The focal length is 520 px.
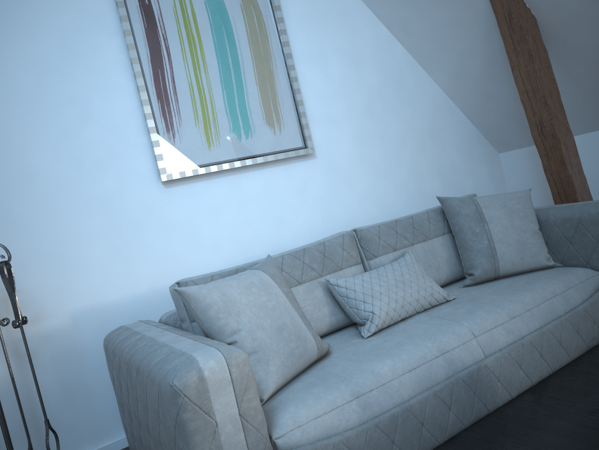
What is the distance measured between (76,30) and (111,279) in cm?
124

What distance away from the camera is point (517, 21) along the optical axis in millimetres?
2916

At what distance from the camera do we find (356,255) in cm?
252

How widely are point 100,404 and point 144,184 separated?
1093mm

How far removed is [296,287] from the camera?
2.31 m

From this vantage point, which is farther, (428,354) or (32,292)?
(32,292)

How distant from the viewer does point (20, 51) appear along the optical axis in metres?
2.42

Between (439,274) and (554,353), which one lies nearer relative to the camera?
(554,353)

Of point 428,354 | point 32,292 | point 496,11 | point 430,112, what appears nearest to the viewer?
point 428,354

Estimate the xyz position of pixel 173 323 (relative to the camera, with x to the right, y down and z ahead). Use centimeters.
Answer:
(-55, 43, 225)

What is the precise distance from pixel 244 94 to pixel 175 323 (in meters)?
1.38

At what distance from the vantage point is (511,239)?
262cm

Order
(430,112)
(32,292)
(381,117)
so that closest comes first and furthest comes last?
(32,292) < (381,117) < (430,112)

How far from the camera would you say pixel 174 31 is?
2.78m

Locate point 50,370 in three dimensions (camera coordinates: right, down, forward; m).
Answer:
(-1.15, 0.67, 2.39)

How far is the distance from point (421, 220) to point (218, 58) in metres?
1.43

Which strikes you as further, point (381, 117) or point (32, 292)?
point (381, 117)

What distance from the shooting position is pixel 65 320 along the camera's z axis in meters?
2.44

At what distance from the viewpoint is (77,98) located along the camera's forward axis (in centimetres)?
254

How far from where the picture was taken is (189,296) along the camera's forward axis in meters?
1.85

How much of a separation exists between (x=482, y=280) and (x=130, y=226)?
5.89 feet

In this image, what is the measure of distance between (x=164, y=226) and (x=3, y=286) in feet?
2.55

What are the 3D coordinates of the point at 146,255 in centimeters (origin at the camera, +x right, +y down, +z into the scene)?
(-78, 15, 265)
